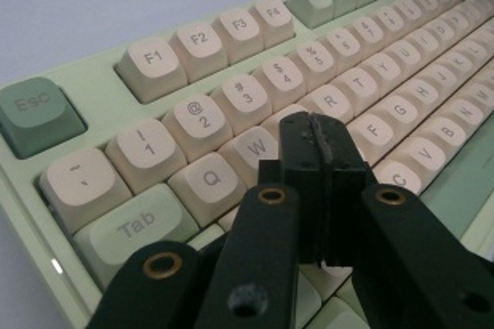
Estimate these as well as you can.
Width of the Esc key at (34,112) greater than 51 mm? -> no
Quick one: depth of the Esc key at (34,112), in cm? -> roughly 9.4 cm
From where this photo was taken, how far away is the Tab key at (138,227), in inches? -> roughly 3.5 in
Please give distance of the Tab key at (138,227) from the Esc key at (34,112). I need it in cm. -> roughly 4.3 cm
